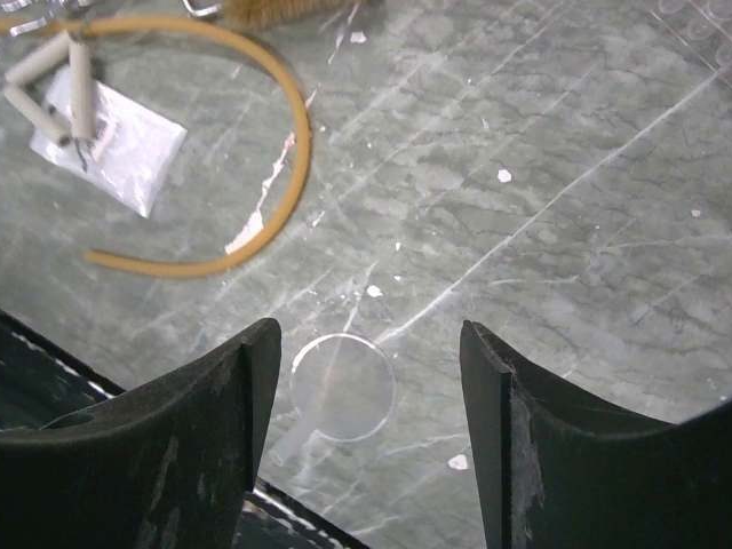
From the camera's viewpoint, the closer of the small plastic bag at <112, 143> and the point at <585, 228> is the point at <585, 228>.
